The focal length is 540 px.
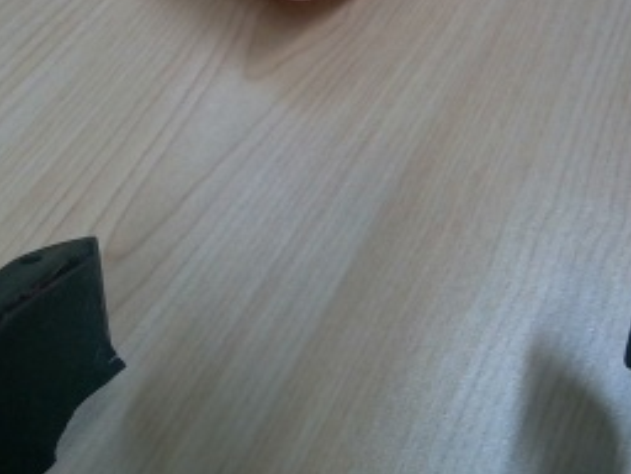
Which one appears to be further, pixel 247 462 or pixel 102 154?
pixel 102 154

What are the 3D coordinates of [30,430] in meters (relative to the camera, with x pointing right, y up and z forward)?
(-0.038, -0.026, 0.070)

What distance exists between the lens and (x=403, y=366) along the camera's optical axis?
0.342ft

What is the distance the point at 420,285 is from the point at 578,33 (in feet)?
0.295

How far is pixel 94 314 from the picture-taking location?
8.5cm

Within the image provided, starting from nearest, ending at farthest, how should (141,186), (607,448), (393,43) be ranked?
(607,448) → (141,186) → (393,43)

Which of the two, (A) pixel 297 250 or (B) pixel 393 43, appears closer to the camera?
(A) pixel 297 250

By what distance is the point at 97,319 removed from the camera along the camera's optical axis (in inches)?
3.38

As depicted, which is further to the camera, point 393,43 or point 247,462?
point 393,43

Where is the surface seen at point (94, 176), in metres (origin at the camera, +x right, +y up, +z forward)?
(-0.052, 0.014, 0.127)

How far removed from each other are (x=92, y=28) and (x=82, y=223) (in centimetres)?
6.5

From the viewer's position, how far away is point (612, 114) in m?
0.133

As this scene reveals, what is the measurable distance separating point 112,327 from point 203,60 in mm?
76

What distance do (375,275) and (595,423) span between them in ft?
0.163

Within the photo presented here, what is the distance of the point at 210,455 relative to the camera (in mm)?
97

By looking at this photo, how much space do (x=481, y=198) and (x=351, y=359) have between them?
1.89 inches

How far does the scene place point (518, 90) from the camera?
0.137 meters

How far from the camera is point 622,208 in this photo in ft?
0.394

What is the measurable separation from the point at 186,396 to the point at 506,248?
0.073 metres

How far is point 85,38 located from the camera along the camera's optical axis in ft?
0.492

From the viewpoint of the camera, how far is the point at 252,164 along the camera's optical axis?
12.8 centimetres

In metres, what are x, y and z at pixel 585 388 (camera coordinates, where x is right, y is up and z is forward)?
(0.052, -0.029, 0.102)

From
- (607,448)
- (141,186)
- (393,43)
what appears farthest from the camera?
(393,43)
